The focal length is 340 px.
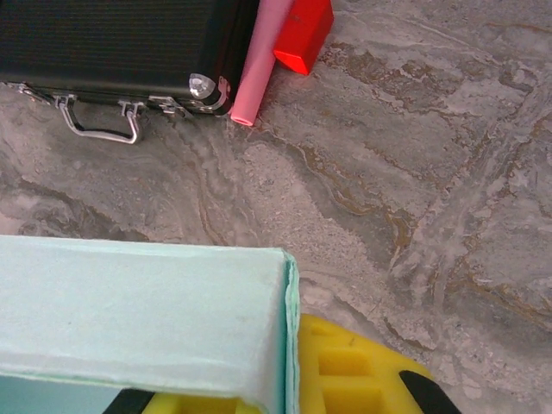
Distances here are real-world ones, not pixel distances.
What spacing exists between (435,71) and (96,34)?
312mm

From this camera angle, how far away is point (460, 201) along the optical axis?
0.259 meters

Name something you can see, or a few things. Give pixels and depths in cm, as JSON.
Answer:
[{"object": "case", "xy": [103, 40], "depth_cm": 31.4}, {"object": "paper box", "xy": [130, 302], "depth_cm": 6.5}]

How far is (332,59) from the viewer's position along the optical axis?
1.020ft

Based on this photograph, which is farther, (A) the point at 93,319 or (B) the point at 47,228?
(B) the point at 47,228

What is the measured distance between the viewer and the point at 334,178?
0.292 m

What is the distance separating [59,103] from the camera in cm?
36.5

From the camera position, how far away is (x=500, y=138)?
0.258 meters

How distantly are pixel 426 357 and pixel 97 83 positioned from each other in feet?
1.200

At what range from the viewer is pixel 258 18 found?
1.001 feet

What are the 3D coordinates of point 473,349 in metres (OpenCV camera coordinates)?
(0.141, 0.102, 0.240)

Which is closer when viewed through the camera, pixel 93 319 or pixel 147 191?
pixel 93 319

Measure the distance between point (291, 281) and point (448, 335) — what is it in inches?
8.87

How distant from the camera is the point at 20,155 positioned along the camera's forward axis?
414 mm

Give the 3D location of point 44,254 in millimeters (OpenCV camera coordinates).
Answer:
(-54, 11, 78)

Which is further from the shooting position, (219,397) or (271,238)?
(271,238)

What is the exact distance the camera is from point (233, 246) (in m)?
0.314

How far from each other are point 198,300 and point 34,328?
1.13 inches
